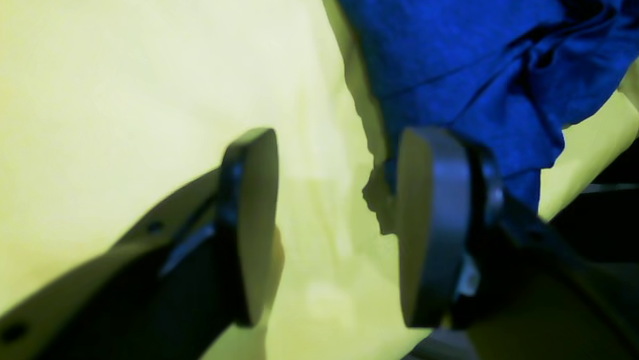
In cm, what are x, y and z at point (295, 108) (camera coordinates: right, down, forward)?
(-0.9, -2.8, 18.2)

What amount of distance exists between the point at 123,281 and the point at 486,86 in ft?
0.555

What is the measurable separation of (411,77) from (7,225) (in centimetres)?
14.2

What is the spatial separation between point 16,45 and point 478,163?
0.426ft

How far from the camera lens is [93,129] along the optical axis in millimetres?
146

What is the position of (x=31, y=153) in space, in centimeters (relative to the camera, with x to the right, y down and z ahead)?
(-8.2, -0.7, 13.8)

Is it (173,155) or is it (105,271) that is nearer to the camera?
(105,271)

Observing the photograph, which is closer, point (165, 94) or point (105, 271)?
point (105, 271)

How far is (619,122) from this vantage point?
0.322 metres

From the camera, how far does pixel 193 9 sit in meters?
0.162

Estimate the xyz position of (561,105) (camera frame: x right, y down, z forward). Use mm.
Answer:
(120, -37, 221)

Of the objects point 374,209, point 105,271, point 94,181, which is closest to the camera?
point 105,271

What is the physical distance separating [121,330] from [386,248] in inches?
5.86

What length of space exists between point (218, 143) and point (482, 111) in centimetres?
10.8

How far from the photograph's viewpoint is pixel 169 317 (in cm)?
7.9

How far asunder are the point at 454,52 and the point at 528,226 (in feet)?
0.387

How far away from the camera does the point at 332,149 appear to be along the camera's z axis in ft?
0.624

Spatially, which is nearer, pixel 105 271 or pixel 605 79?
pixel 105 271

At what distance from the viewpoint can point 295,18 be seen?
0.182 m

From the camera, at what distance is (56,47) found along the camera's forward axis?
5.56 inches

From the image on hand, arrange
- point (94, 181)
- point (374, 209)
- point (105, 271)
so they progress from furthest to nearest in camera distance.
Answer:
point (374, 209)
point (94, 181)
point (105, 271)

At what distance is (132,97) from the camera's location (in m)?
0.152

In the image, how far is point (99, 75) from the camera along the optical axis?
14.7 cm
